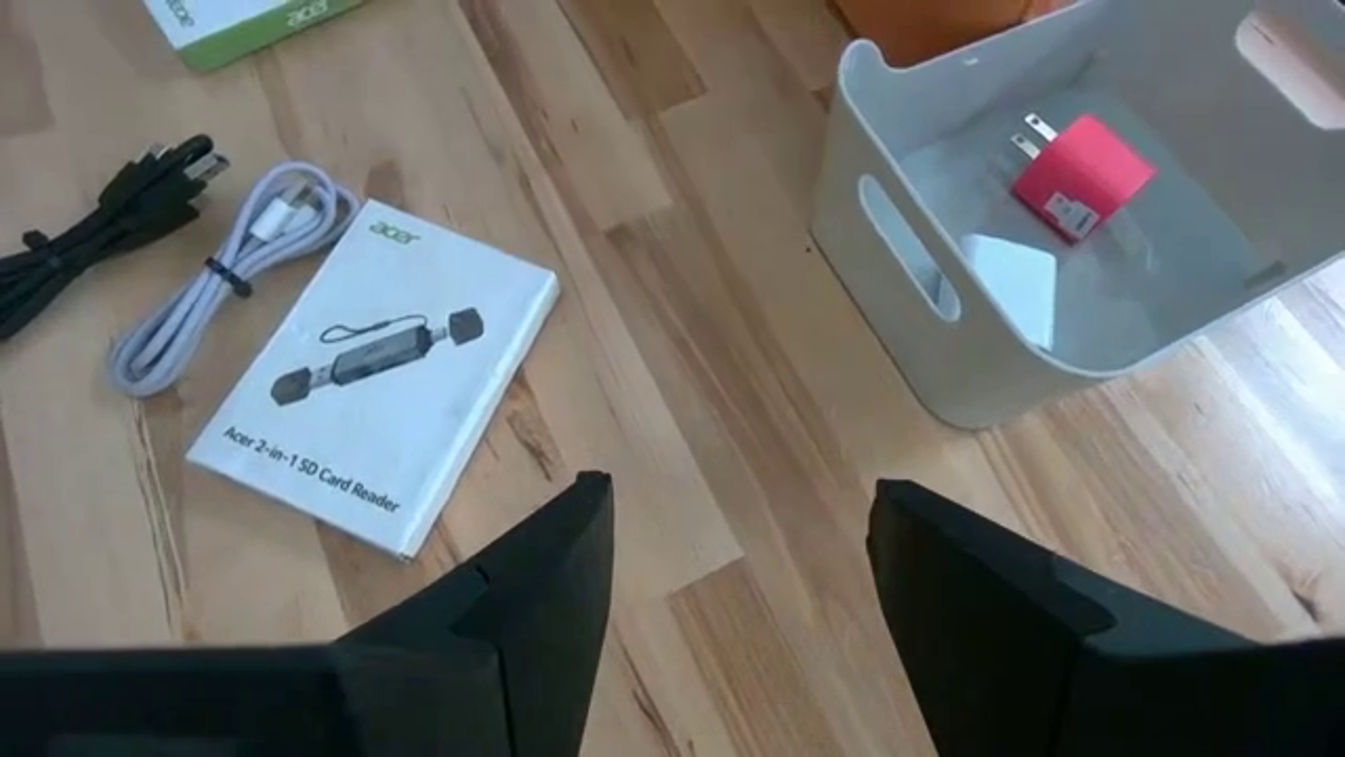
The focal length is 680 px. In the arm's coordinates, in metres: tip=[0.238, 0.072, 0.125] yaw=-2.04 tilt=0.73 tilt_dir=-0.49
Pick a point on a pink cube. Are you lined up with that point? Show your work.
Pink cube: at (1083, 179)
Spot straight below the gripper: (702, 581)
Offset right in the image ≈ 0.158 m
Offset up in the image ≈ 0.159 m
Image right, in the arm's axes = (cos(yaw), sin(yaw)) = (cos(-2.04), sin(-2.04)) = (-0.452, -0.892)
Image up, in the arm's axes = (-sin(yaw), cos(yaw)) = (0.892, -0.452)
Move = offset right × image right + offset up × image up = 0.158 × (-0.452, -0.892) + 0.159 × (0.892, -0.452) = (0.070, -0.213) m
New position = tip + move = (0.238, 0.072) + (0.070, -0.213) = (0.308, -0.141) m
Distance to move = √(0.070² + (-0.213)²) = 0.224 m
Lined up (within 0.02 m)? 0.224 ≥ 0.02, so no
